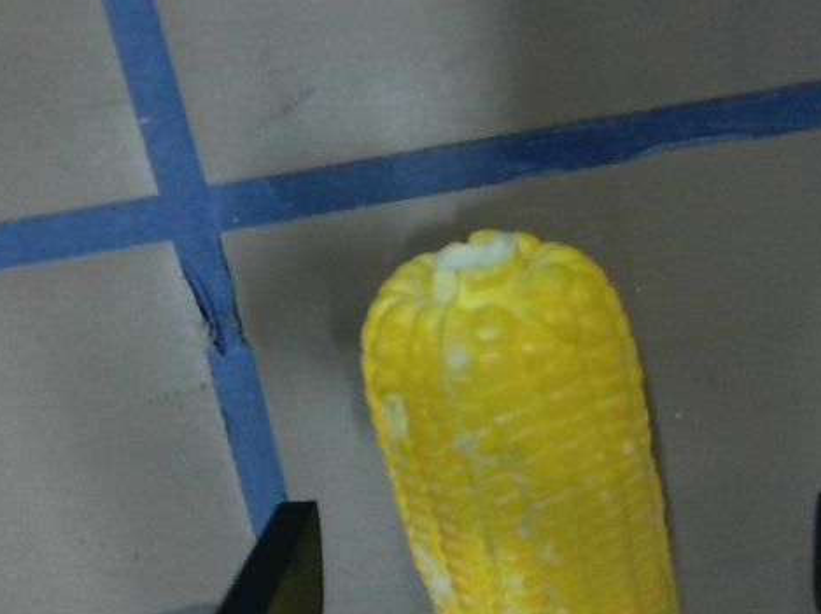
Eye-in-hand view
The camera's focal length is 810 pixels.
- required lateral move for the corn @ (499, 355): Left.
